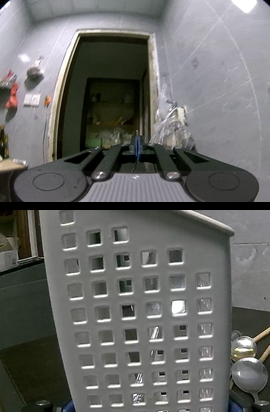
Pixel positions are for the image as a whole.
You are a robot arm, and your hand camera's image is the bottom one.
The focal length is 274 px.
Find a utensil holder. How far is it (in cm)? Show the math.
Position in the image: (143, 312)
Opposite edges: (54, 317), (230, 320)
Span in pixels = √((230 - 54)² + (320 - 317)²) = 176 px
True span ≈ 5.9 cm
Depth = focal length × true span / span in pixels = 274 × 5.9 / 176 = 9.2 cm
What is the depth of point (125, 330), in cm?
9.0
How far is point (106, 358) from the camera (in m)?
0.093
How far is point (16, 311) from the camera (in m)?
0.989
